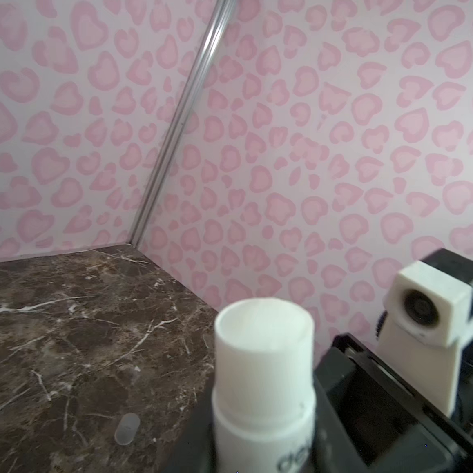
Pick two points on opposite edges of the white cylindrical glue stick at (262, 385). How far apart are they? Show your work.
Actual size ≈ 2.3 cm
Edges: (214, 385), (312, 385)
Size in pixels = 312 − 214 = 98 px
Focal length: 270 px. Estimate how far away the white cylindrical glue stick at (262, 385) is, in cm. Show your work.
Depth = focal length × actual size / size in pixels = 270 × 2.3 / 98 = 6.3 cm
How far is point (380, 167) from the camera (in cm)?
67.2
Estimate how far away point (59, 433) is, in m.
0.343
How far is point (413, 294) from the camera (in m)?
0.150
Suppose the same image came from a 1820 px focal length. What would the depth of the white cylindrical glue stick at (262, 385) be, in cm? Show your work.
Depth = focal length × actual size / size in pixels = 1820 × 2.3 / 98 = 42.7 cm
